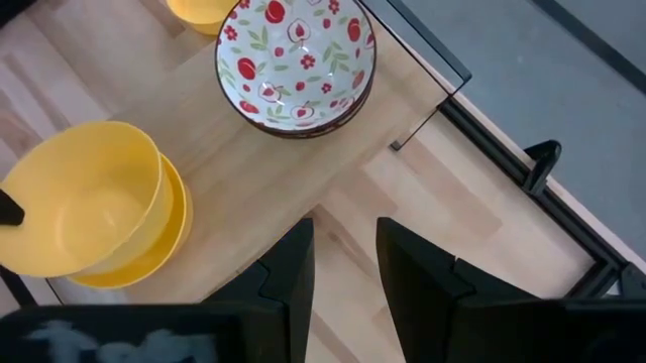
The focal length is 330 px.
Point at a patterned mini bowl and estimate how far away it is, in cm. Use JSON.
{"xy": [297, 49], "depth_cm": 28.6}
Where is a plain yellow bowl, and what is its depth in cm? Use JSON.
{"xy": [88, 185], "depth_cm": 27.4}
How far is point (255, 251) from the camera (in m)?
0.299
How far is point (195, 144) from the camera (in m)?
0.316
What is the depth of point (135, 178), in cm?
27.7
